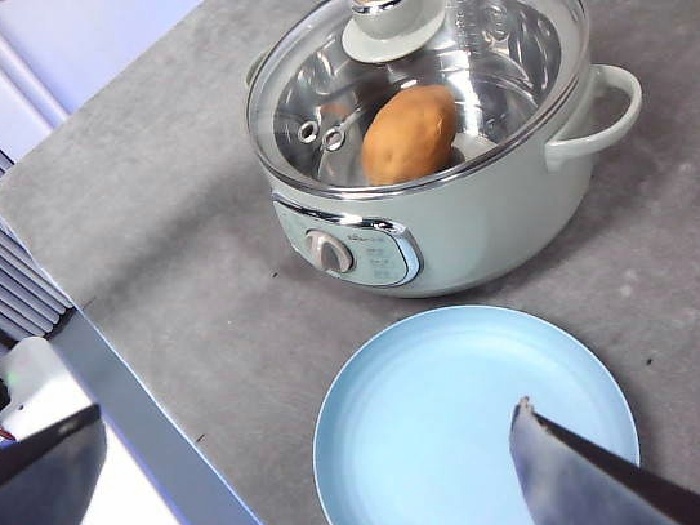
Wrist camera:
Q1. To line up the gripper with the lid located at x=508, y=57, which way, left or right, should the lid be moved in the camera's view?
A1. left

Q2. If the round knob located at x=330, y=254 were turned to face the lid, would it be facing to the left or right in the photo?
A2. right

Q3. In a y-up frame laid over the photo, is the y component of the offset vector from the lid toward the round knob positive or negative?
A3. negative

